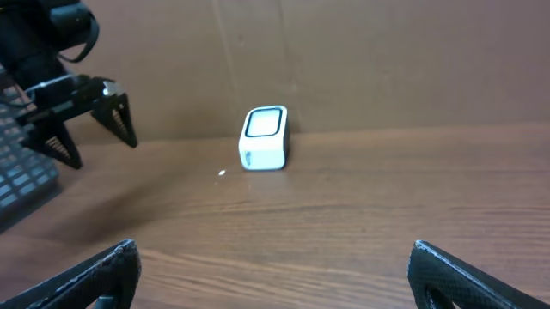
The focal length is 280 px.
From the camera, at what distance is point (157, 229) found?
0.458m

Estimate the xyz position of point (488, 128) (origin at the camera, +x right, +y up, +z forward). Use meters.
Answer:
(0.414, 0.048, 0.529)

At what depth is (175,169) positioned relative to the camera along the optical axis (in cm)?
63.4

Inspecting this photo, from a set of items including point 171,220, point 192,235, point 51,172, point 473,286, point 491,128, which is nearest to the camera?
point 473,286

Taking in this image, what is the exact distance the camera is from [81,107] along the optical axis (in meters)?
0.353

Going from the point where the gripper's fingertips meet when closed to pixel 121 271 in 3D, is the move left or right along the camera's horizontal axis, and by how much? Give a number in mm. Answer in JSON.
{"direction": "left", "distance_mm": 46}

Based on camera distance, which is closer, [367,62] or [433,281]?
[433,281]

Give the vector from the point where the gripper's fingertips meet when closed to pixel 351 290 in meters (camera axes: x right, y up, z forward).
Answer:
(0.085, -0.114, 0.205)

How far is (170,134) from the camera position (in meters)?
0.804

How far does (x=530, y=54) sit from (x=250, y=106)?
0.543m

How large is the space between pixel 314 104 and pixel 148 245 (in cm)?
43.5

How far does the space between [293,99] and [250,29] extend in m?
0.176

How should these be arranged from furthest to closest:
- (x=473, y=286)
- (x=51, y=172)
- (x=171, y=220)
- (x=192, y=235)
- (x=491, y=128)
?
(x=51, y=172)
(x=491, y=128)
(x=171, y=220)
(x=192, y=235)
(x=473, y=286)

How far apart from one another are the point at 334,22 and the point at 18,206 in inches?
28.85

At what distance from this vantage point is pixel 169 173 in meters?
0.623

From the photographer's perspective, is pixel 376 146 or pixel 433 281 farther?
pixel 376 146

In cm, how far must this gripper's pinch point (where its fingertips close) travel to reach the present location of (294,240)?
29.8

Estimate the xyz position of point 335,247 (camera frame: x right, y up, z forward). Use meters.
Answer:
(0.080, -0.120, 0.355)

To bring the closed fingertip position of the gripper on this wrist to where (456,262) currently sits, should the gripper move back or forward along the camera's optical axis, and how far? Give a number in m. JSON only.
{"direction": "back", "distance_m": 0.020}

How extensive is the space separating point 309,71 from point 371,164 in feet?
0.791

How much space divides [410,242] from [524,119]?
1.321 feet

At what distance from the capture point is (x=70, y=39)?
0.373 metres

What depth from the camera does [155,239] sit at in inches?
17.12

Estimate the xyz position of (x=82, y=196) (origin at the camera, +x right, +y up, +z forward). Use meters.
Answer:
(-0.415, -0.096, 0.605)

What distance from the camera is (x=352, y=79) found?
1.910 ft

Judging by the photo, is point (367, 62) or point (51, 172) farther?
point (51, 172)

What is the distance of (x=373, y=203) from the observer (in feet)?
1.348
